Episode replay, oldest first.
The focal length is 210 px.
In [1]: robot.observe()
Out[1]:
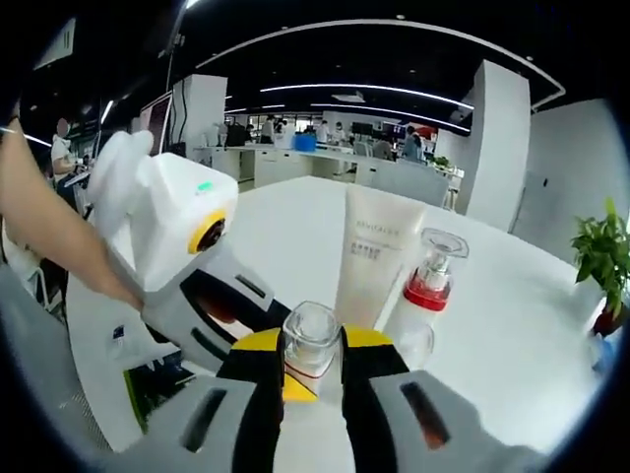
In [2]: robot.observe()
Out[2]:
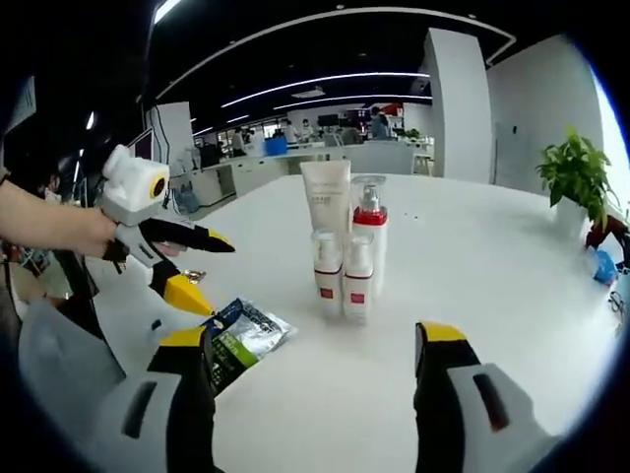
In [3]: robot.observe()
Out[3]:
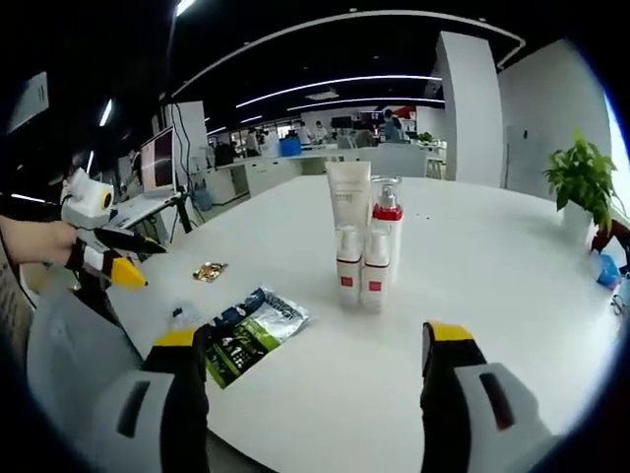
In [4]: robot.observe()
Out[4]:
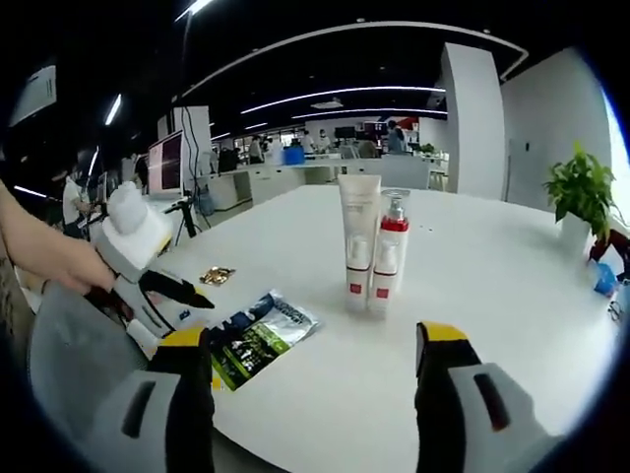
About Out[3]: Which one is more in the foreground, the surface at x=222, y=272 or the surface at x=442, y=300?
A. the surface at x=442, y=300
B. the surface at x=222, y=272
A
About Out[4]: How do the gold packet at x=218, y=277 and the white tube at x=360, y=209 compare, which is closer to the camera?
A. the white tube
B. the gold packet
A
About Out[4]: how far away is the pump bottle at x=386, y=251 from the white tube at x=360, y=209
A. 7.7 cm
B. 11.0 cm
A
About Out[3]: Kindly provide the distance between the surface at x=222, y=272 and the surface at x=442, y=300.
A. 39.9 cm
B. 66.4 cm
A
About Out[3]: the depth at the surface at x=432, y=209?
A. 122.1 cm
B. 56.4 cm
B
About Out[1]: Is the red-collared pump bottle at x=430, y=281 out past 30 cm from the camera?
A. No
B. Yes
A
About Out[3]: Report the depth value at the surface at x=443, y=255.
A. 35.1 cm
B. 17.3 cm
A
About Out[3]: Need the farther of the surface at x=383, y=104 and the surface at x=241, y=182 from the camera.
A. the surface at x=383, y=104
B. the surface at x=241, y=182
A
